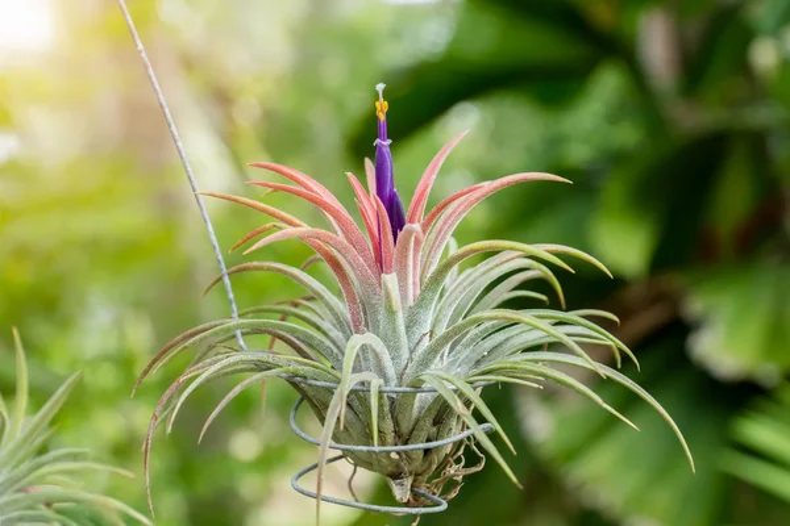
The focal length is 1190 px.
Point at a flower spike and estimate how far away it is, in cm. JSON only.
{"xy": [386, 168], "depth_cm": 22.3}
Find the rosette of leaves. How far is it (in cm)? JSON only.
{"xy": [399, 324], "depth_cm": 21.3}
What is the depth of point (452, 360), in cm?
21.9
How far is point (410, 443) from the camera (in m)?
0.217
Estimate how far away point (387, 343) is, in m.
0.215
